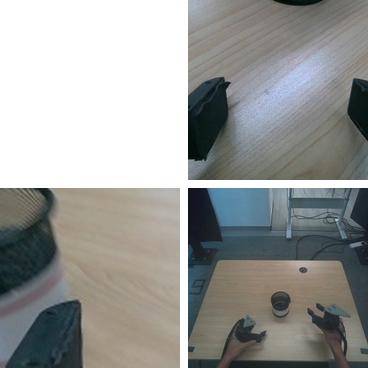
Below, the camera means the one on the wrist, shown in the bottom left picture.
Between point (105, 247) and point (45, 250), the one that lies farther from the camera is point (105, 247).
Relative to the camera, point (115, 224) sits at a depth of 39.3 cm.
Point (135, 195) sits 44.7 cm from the camera.
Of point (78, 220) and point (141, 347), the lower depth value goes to point (141, 347).
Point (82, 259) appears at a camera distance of 34.7 cm.
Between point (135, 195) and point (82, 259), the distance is 14.0 cm.
